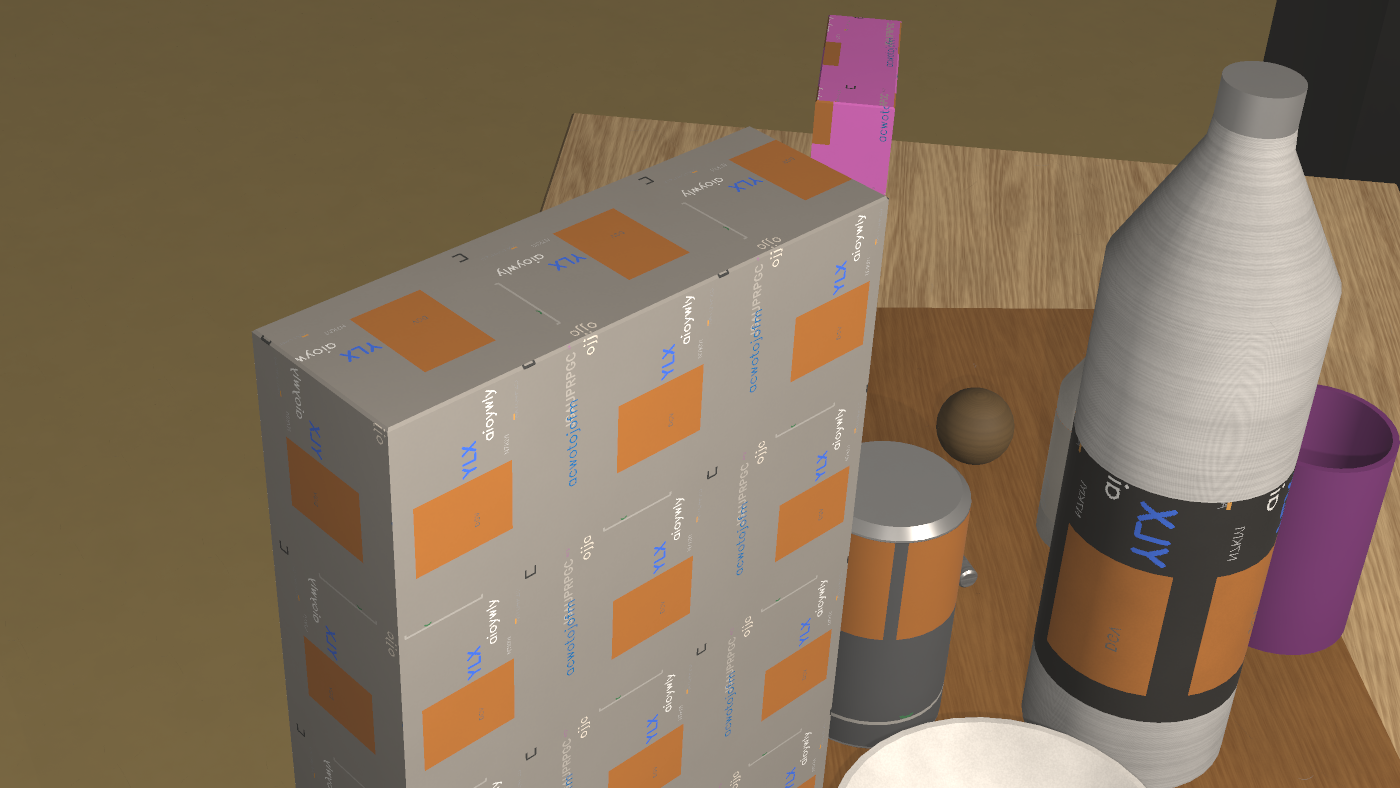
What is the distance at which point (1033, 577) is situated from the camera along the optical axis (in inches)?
38.33

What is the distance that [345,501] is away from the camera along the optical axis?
1.782 feet

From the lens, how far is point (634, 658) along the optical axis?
63.7 centimetres

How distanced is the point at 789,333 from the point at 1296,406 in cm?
24.3

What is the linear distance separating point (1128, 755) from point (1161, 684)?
4.2cm

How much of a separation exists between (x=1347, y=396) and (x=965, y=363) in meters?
0.25

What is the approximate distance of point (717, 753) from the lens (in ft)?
2.30

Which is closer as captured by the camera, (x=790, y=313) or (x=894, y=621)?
(x=790, y=313)

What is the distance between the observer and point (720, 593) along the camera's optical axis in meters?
0.66

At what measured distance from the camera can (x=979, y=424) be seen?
1020 millimetres

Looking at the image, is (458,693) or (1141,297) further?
(1141,297)

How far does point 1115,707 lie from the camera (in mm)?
837

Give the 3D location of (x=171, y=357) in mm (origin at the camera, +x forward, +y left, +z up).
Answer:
(2458, 641, 44)

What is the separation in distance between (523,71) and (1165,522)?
2468 mm

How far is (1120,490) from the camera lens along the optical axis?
0.78 metres

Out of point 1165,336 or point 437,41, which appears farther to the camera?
point 437,41

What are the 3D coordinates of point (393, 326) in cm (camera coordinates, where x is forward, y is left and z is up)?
(55.0, 8.3, 1.8)
